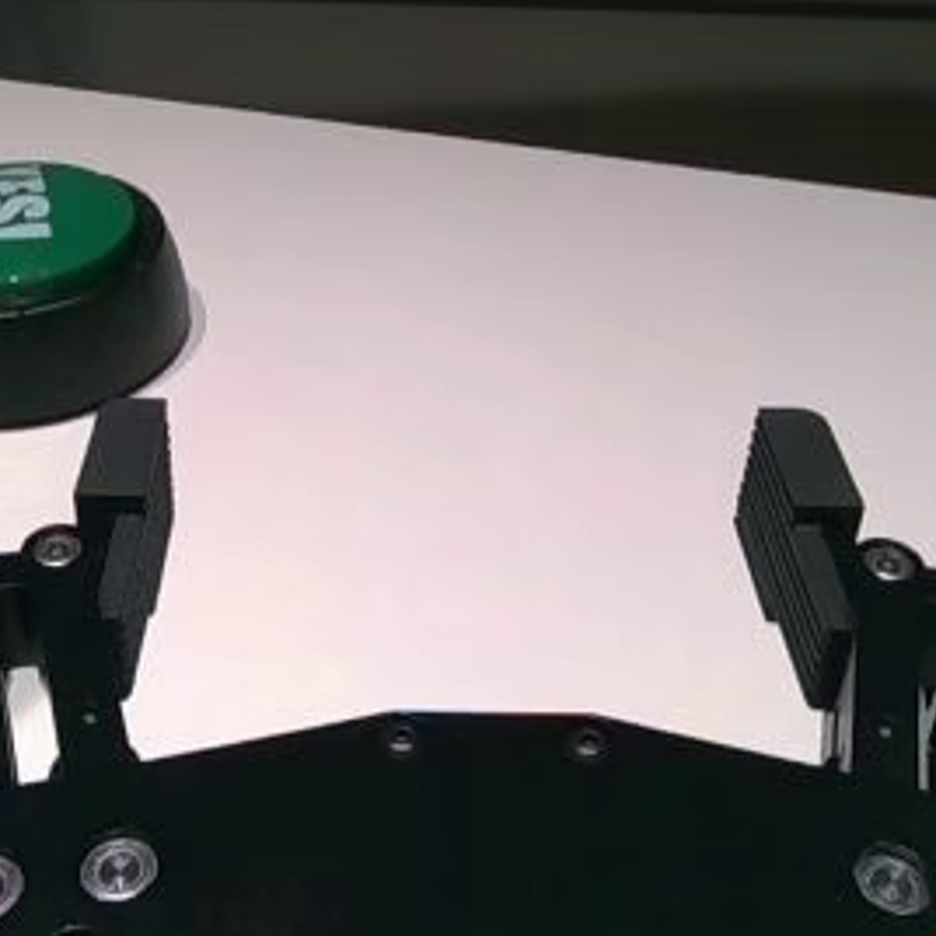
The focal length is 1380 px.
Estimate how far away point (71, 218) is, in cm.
33.8
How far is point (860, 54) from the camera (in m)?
0.94
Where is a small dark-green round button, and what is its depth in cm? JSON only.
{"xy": [15, 291], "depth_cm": 32.1}
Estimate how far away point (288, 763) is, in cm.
11.3
